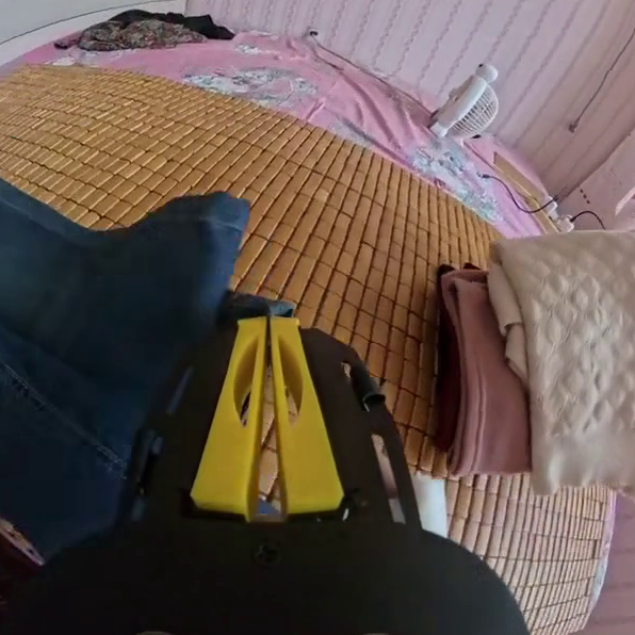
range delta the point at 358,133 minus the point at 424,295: 0.226 metres
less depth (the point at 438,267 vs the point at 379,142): the point at 438,267
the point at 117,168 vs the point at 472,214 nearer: the point at 117,168
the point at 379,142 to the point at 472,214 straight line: 0.297 metres
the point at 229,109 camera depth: 0.570 metres
